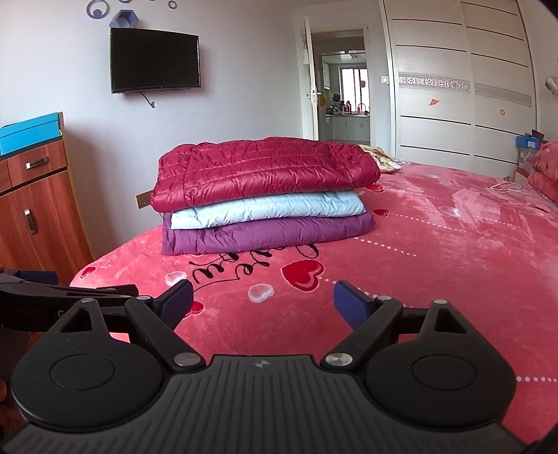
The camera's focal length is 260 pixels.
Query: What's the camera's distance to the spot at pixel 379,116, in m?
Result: About 2.45 metres.
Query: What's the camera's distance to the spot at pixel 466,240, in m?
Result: About 0.56 metres.
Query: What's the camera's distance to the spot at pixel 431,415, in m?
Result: About 0.04 metres.
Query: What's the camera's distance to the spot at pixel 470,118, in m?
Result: About 1.70 metres.
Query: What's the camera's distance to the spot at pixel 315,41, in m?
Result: About 2.49 metres.
